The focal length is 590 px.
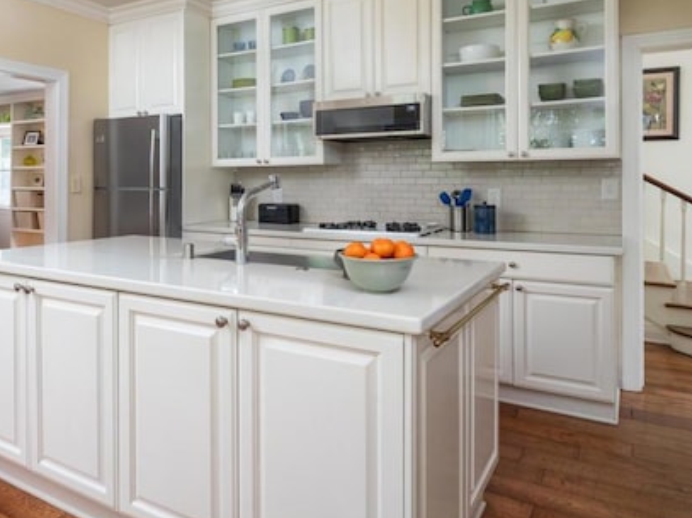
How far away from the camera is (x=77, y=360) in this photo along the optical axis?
6.15ft

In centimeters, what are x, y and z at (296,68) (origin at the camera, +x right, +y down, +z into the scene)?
(-36, -139, 419)

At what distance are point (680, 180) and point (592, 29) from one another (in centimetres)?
270

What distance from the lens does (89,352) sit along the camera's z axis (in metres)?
1.84

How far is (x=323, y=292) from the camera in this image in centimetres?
157

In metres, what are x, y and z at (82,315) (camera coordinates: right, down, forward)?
(-0.86, 0.18, 1.85)

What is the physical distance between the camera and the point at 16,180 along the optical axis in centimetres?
743

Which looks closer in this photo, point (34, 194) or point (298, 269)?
point (298, 269)

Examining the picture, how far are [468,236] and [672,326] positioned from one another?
207 cm

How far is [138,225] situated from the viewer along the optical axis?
4151 millimetres

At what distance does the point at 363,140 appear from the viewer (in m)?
4.08

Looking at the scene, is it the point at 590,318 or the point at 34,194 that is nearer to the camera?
the point at 590,318

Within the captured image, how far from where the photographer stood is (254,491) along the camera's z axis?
1.58 meters

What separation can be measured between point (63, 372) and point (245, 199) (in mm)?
846

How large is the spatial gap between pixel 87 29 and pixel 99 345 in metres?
3.31

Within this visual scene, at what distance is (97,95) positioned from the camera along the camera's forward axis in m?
4.30

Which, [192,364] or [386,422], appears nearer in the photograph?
[386,422]

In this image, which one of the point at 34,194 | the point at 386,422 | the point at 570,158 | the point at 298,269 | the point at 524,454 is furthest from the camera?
the point at 34,194

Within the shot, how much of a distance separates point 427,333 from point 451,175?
2675mm

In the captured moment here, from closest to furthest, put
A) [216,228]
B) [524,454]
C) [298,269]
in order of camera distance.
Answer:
1. [298,269]
2. [524,454]
3. [216,228]

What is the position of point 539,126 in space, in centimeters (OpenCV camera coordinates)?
(112, -78, 351)

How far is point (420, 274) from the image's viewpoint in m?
1.89

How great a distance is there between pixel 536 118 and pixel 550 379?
1.48 m
